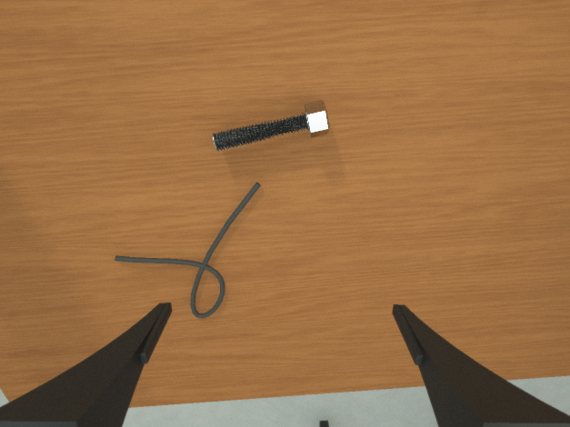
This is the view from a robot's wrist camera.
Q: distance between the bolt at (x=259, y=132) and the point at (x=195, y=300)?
20.5cm
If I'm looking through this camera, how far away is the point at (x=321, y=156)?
29.7cm
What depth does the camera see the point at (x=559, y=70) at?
27.2cm
